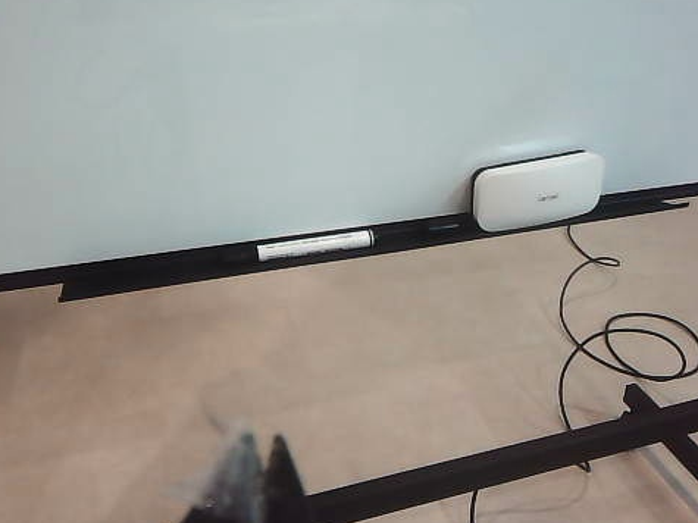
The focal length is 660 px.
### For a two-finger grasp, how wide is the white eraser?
6.4 cm

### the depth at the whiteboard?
49.9 cm

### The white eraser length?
13.4 cm

